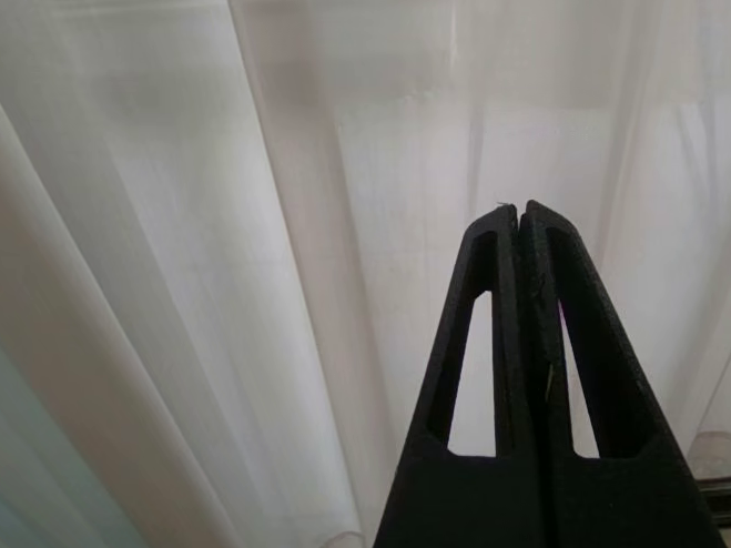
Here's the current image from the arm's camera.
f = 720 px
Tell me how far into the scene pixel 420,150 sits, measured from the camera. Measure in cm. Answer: 55.8 cm
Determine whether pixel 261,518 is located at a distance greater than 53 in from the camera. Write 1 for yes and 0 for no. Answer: 0
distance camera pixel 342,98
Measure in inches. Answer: 20.9 in
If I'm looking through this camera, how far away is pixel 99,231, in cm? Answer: 59.6 cm
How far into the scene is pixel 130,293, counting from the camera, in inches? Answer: 25.1 in
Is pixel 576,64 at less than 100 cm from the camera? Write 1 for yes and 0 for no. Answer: 1
